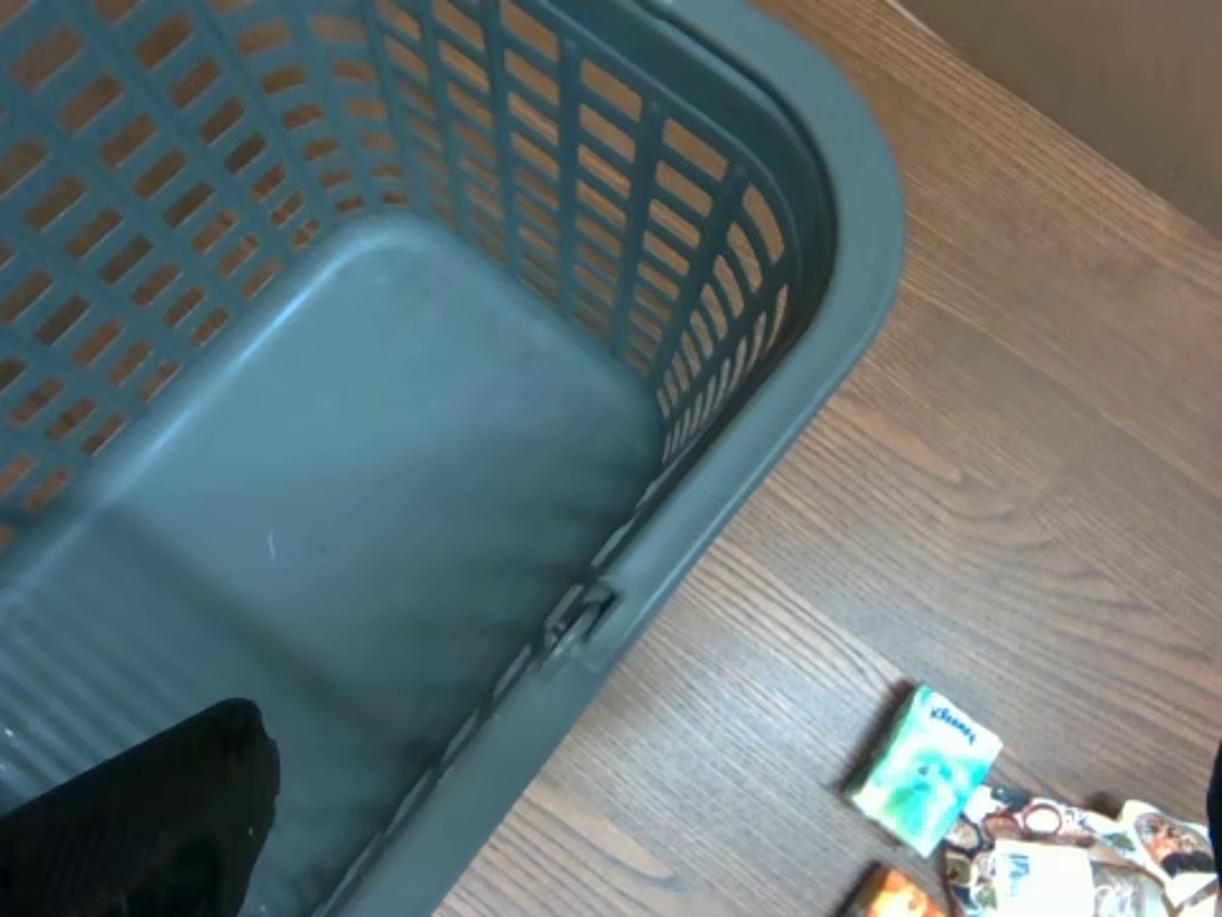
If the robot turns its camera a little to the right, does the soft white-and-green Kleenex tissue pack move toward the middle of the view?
yes
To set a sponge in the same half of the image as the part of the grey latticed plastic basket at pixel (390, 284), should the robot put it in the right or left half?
left
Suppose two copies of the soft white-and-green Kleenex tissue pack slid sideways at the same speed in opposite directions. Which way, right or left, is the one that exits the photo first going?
right
